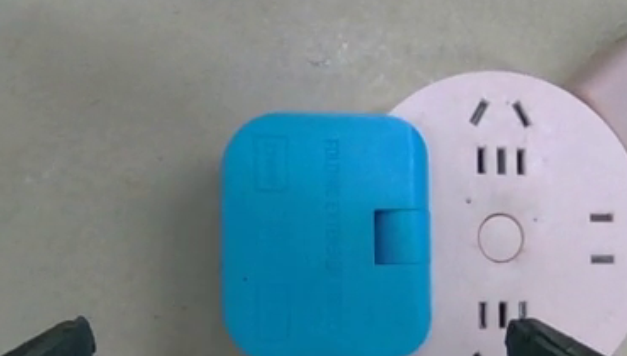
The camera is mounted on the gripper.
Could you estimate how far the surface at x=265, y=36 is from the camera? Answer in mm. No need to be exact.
about 238 millimetres

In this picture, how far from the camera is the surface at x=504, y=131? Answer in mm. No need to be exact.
about 219 millimetres

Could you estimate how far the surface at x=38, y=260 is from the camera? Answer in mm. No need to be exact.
about 216 millimetres

